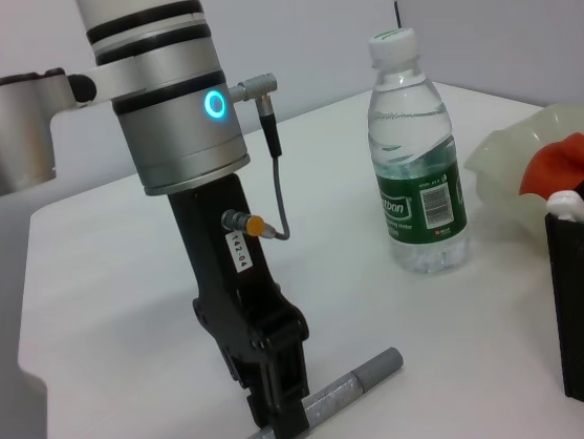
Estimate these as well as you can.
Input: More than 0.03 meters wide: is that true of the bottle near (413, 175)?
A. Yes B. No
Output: A. Yes
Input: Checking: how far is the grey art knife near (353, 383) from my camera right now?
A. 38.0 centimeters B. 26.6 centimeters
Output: A. 38.0 centimeters
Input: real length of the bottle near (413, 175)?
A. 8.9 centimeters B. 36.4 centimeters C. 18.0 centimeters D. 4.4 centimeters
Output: C. 18.0 centimeters
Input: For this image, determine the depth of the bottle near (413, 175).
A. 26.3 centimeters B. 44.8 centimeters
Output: B. 44.8 centimeters
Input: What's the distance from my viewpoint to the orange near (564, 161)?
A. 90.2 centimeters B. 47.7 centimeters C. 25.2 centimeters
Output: B. 47.7 centimeters
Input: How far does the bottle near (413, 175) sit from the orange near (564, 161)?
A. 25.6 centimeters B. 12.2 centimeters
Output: B. 12.2 centimeters
